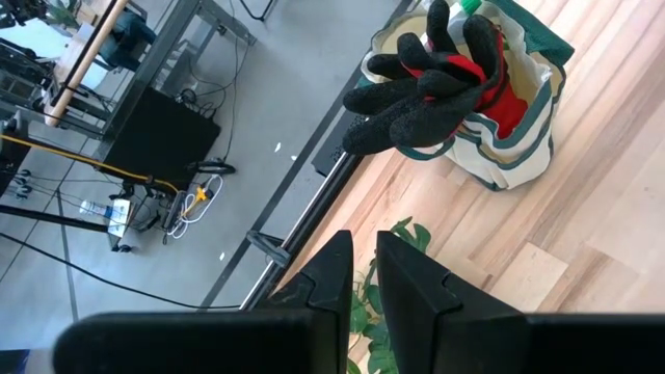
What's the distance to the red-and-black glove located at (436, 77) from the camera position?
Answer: It's roughly 26.5 centimetres from the lens.
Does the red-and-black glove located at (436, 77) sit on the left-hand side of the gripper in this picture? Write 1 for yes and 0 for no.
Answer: 0
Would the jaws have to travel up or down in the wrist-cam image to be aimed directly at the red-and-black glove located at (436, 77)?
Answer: It's up.
